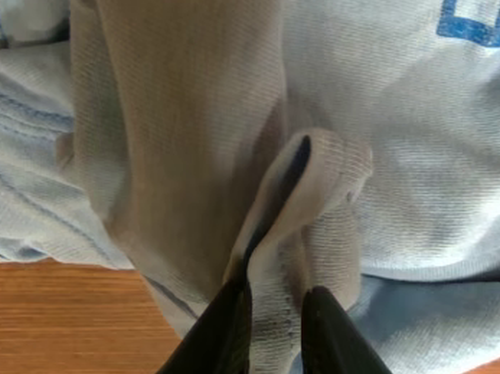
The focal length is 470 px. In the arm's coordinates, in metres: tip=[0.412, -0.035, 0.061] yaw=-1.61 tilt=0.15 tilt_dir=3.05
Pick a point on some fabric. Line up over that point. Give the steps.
Fabric: at (343, 85)
Going straight down, the gripper lands at: (279, 129)
Error right in the picture ≈ 0.018 m
Error up in the picture ≈ 0.019 m
Picture right, in the arm's axes = (cos(yaw), sin(yaw)) = (cos(-1.61), sin(-1.61)) = (-0.039, -0.999)
Picture up, in the arm's axes = (-sin(yaw), cos(yaw)) = (0.999, -0.039)
Move = error right × picture right + error up × picture up = 0.018 × (-0.039, -0.999) + 0.019 × (0.999, -0.039) = (0.018, -0.019) m
Goal = tip + move = (0.412, -0.035) + (0.018, -0.019) = (0.430, -0.054) m
Distance to move = √(0.018² + (-0.019)²) = 0.026 m
Lined up before moving (within 0.02 m)? 0.026 ≥ 0.02, so no
